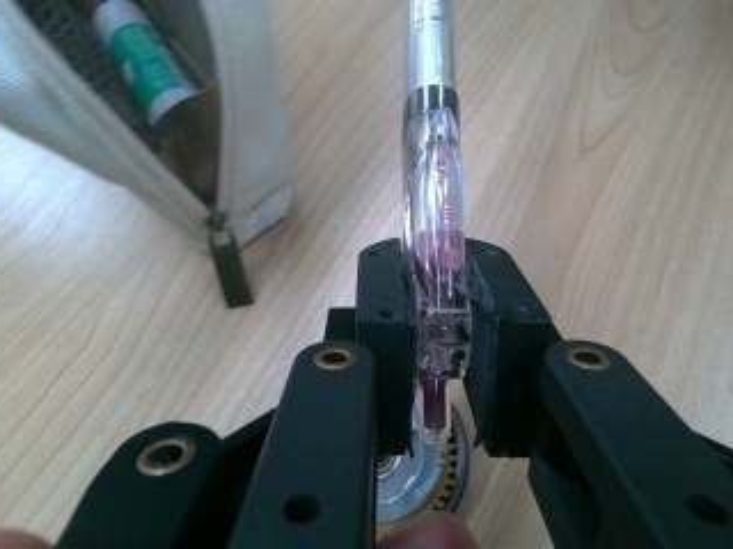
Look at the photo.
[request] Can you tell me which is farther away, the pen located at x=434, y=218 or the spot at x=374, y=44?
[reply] the spot at x=374, y=44
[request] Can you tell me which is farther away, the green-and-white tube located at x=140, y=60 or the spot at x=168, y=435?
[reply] the green-and-white tube located at x=140, y=60
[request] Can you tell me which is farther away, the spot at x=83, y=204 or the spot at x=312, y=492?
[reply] the spot at x=83, y=204
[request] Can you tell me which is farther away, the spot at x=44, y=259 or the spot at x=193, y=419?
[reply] the spot at x=44, y=259
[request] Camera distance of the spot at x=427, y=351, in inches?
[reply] 3.4 inches
